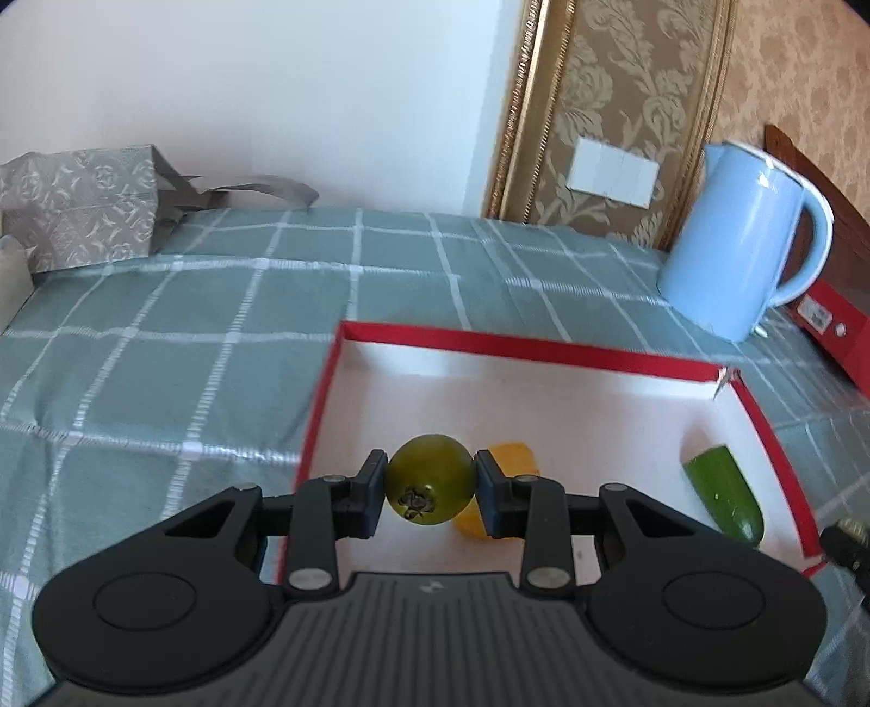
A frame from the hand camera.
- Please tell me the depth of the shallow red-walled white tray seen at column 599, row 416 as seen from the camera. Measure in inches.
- Around 10.2 in.
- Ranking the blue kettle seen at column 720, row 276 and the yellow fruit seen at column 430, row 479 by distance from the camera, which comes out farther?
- Looks like the blue kettle.
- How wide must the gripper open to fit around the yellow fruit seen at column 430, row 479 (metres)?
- About 0.032 m.
